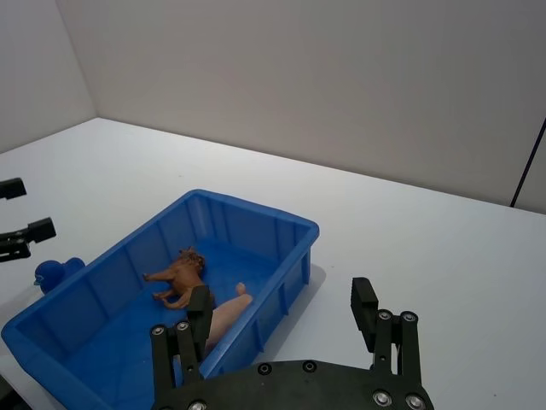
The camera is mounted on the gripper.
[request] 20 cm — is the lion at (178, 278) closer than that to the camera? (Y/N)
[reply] N.
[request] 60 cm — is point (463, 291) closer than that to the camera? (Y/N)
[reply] Y.
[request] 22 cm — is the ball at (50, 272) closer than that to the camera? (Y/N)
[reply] N.
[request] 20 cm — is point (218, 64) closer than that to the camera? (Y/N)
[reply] N.
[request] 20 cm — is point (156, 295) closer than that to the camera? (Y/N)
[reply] N.
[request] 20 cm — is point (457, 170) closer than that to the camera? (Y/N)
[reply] N.
